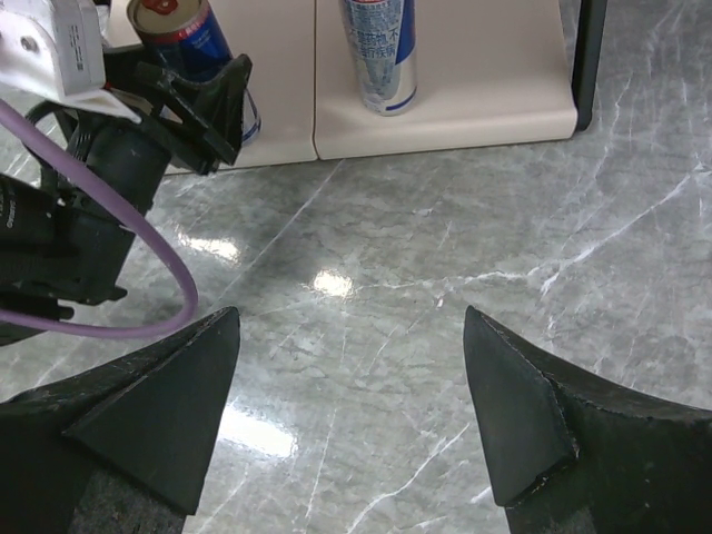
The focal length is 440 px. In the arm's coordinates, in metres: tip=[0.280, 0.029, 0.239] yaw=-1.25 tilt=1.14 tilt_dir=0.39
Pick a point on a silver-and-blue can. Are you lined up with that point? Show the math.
Silver-and-blue can: at (379, 25)
Spot straight below the gripper: (401, 355)
Offset right in the image ≈ 0.000 m
Offset up in the image ≈ 0.211 m
Image right, in the arm's axes = (cos(yaw), sin(yaw)) = (cos(-1.25), sin(-1.25)) = (0.315, -0.949)
Image up, in the arm's axes = (-sin(yaw), cos(yaw)) = (0.949, 0.315)
Move = offset right × image right + offset up × image up = 0.000 × (0.315, -0.949) + 0.211 × (0.949, 0.315) = (0.200, 0.066) m
Target = tip + move = (0.280, 0.029) + (0.200, 0.066) = (0.480, 0.095) m
Length of the move = √(0.200² + 0.066²) = 0.211 m
Lined up (within 0.02 m)? 0.211 ≥ 0.02, so no
